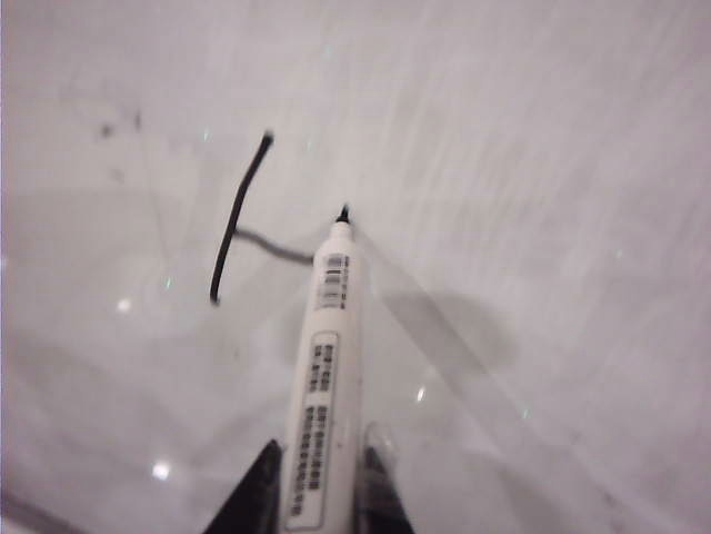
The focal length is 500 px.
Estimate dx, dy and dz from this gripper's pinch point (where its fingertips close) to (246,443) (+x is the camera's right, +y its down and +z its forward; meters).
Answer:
(-0.043, 0.043, 0.132)

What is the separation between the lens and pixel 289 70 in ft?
0.55

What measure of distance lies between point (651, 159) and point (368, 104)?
87 mm

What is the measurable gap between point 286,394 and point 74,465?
0.452 feet

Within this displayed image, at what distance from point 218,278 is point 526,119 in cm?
12.7

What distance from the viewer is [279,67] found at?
0.548ft

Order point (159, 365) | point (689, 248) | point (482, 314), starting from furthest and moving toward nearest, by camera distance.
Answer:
point (159, 365) > point (482, 314) > point (689, 248)

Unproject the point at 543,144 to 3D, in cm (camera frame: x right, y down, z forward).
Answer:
(5.6, -3.7, 15.5)

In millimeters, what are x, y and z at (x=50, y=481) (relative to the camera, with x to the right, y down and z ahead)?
(-169, 117, 274)

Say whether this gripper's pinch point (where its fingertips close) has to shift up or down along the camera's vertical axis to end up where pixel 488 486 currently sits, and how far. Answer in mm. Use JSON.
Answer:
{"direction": "down", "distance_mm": 51}

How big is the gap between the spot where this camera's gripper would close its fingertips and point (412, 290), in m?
0.09

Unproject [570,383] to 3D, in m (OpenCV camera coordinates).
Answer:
(0.073, 0.041, 0.179)

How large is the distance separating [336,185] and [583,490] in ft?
0.48

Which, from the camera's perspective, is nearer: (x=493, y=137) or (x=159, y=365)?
(x=493, y=137)

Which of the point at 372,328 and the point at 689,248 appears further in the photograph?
the point at 372,328

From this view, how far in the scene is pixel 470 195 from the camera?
165 mm

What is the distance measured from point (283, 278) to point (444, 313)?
0.06 m

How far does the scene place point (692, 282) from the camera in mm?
157

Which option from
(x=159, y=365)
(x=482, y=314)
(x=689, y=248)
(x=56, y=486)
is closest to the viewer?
(x=689, y=248)

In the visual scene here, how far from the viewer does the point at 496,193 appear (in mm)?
163

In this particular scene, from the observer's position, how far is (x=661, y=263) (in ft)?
0.52

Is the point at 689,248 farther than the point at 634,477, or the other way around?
the point at 634,477

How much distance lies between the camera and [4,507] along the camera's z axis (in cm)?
29.1

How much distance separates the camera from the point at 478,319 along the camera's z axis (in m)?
0.18

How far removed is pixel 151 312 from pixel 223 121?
0.09m

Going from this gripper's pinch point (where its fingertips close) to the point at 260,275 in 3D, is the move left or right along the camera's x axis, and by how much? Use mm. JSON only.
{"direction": "left", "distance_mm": 30}

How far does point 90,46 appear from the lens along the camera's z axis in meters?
0.18
